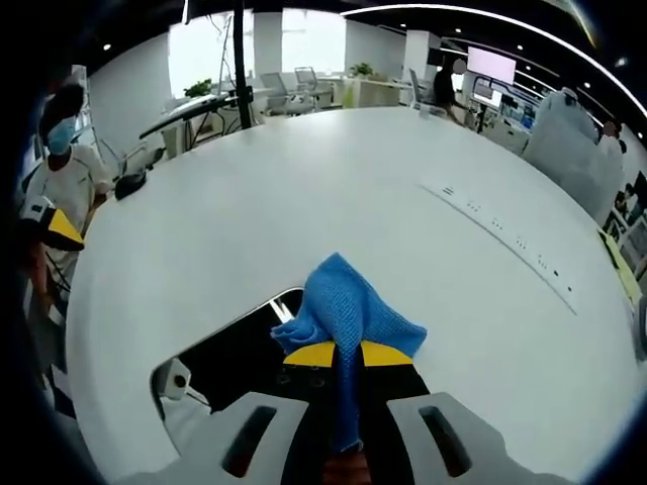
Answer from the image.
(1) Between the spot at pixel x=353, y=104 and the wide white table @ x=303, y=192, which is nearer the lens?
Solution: the wide white table @ x=303, y=192
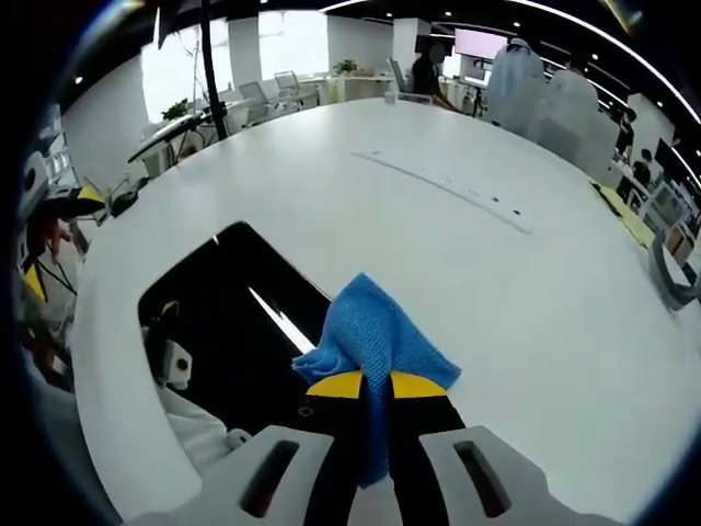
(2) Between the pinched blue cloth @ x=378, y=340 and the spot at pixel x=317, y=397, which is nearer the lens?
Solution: the spot at pixel x=317, y=397
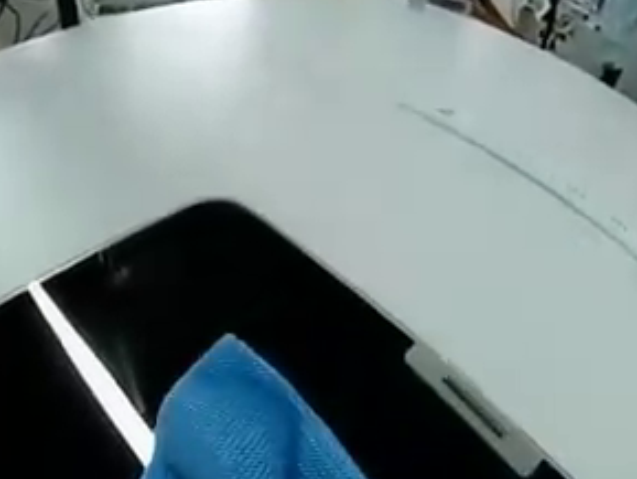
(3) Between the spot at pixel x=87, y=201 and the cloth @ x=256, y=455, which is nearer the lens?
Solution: the cloth @ x=256, y=455
